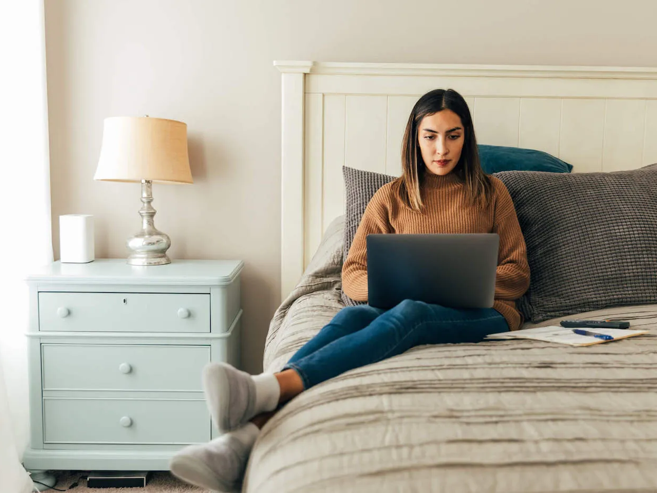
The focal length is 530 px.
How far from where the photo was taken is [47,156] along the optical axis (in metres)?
2.09

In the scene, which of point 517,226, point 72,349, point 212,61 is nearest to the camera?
point 517,226

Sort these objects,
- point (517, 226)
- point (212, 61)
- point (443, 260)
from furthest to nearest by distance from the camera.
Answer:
point (212, 61) > point (517, 226) > point (443, 260)

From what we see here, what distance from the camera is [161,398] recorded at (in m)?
1.79

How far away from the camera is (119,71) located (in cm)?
213

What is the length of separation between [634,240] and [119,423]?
169cm

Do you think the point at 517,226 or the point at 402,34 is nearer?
the point at 517,226

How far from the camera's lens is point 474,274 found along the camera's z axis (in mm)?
1119

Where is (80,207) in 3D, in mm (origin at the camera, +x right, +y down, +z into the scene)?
(-1006, -159, 2186)

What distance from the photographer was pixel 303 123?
6.71ft

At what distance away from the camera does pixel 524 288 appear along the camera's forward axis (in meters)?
1.41

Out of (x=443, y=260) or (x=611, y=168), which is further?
(x=611, y=168)

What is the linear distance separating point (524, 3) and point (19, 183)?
2017mm

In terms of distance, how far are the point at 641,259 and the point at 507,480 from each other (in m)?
1.06

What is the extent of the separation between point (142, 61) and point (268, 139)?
0.58 meters

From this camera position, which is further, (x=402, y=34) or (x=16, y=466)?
(x=402, y=34)

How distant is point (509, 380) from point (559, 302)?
2.25ft

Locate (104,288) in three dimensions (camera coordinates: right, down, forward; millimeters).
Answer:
(-742, 138, 1783)

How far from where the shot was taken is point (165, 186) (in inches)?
85.2

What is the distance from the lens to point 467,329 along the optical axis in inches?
44.5

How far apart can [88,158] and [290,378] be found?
5.48 ft

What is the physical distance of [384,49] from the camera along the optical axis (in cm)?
210

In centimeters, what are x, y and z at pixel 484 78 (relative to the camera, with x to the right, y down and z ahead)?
(60, -64, 203)
